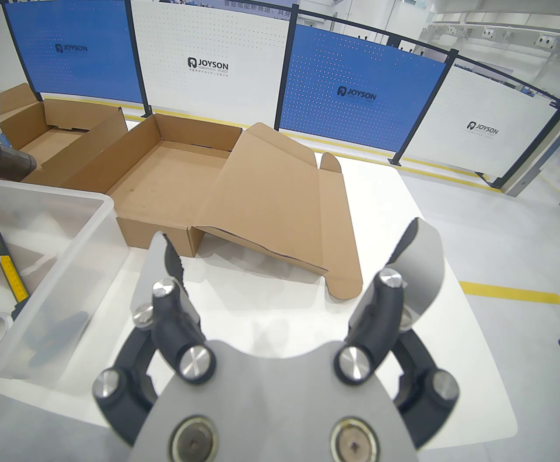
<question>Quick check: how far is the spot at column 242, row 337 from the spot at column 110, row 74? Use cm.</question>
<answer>Roughly 302.5 centimeters.</answer>
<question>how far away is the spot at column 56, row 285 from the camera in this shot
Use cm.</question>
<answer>Roughly 18.0 centimeters.</answer>
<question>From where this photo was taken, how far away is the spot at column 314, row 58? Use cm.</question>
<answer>Roughly 183.7 centimeters.</answer>
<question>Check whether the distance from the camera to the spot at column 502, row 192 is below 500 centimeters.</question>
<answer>Yes.</answer>
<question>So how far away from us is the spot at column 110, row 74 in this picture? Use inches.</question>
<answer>Roughly 80.5 inches.</answer>
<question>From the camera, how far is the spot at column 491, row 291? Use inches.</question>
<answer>Roughly 51.2 inches.</answer>
